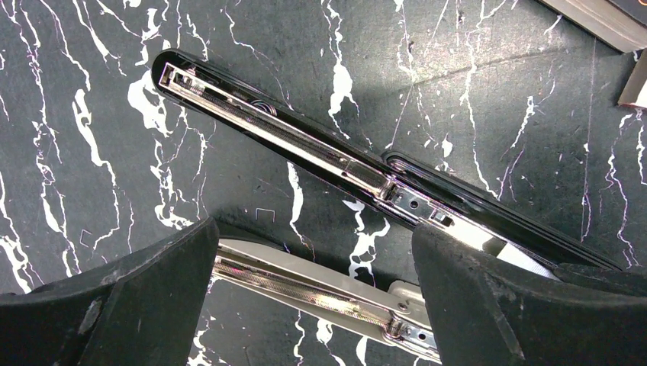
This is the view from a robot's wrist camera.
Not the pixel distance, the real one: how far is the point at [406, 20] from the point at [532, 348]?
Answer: 0.160 m
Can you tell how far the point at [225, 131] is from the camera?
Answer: 0.207 m
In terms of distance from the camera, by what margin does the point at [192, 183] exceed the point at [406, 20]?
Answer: 0.048 m
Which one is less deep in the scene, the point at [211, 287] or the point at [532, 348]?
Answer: The point at [532, 348]
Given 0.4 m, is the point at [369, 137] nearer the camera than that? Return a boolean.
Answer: True
